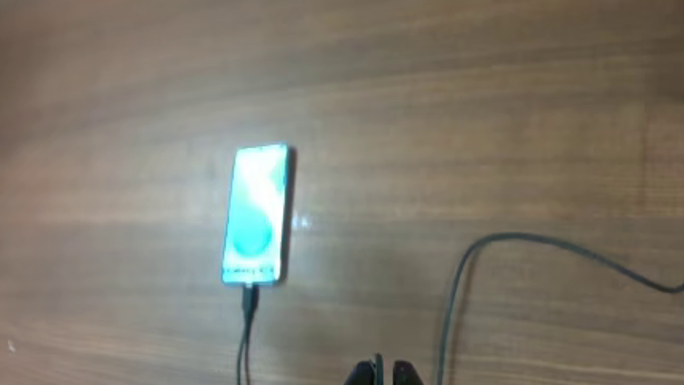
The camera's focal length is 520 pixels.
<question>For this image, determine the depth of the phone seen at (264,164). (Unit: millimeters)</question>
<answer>550 mm</answer>
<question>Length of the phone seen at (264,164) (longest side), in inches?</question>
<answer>5.8 in</answer>
